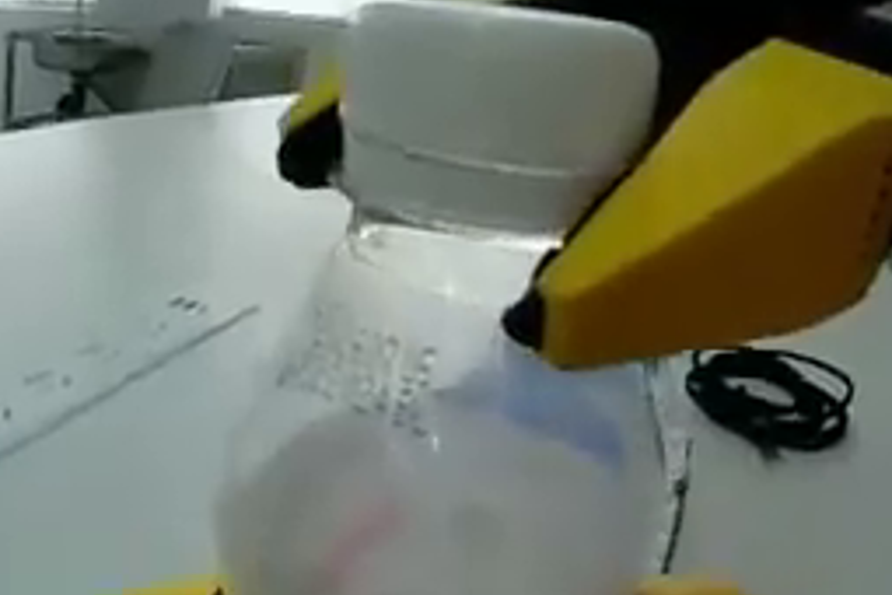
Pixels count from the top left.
Question: If the photo is trimmed a little at a time from the bottom, which of the bottle at (439, 512) or the white cap at (491, 117) gets cut off first?
Answer: the bottle

Question: If a loop walks image rows from top to bottom, which of the bottle at (439, 512) or the white cap at (491, 117) does it hit last?
Answer: the bottle

